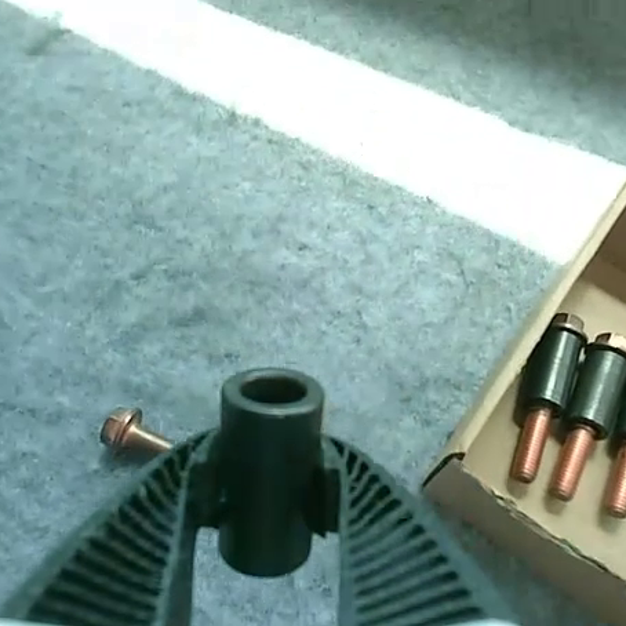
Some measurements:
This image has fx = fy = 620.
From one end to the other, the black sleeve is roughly 3.7 centimetres.
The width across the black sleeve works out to 1.9 centimetres.
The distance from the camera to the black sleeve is 10.2 centimetres.
